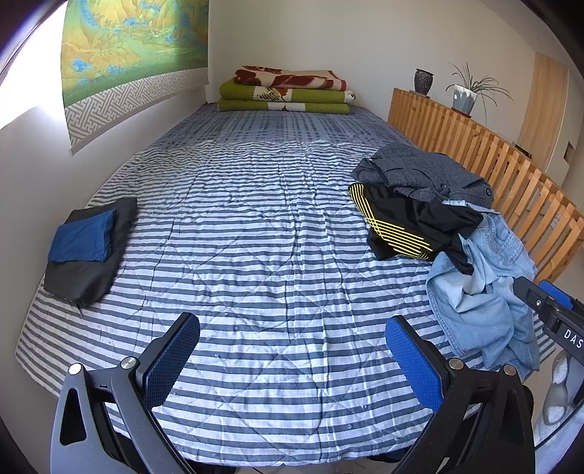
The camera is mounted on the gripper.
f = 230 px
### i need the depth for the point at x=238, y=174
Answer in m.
around 0.662 m

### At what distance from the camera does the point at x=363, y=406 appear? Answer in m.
around 0.252 m

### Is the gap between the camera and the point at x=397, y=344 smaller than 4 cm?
no

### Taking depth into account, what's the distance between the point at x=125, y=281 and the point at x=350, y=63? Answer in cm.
around 201.1 cm

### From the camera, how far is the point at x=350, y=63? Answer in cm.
around 134.3 cm

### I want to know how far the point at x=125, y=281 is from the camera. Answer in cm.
around 37.0 cm

